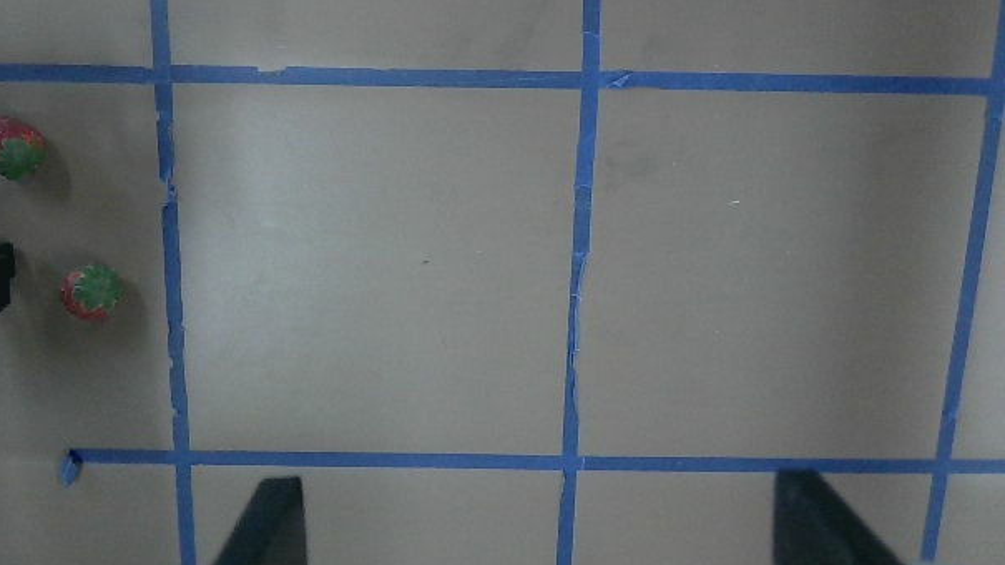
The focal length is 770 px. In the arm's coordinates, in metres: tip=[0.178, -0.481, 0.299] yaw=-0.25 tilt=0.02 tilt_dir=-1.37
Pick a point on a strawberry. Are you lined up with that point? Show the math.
Strawberry: at (14, 148)
Going straight down, the gripper lands at: (496, 247)
Error right in the image ≈ -0.264 m
Error up in the image ≈ 0.067 m
Image right, in the arm's axes = (cos(yaw), sin(yaw)) = (cos(-0.25), sin(-0.25)) = (0.969, -0.247)
Image up, in the arm's axes = (-sin(yaw), cos(yaw)) = (0.247, 0.969)
Move = error right * image right + error up * image up = -0.264 * (0.969, -0.247) + 0.067 * (0.247, 0.969) = (-0.239, 0.130) m
Goal = tip + move = (0.178, -0.481) + (-0.239, 0.130) = (-0.061, -0.351) m
Length of the move = sqrt((-0.239)^2 + 0.130^2) = 0.272 m
Lined up (within 0.02 m)? 0.272 >= 0.02, so no
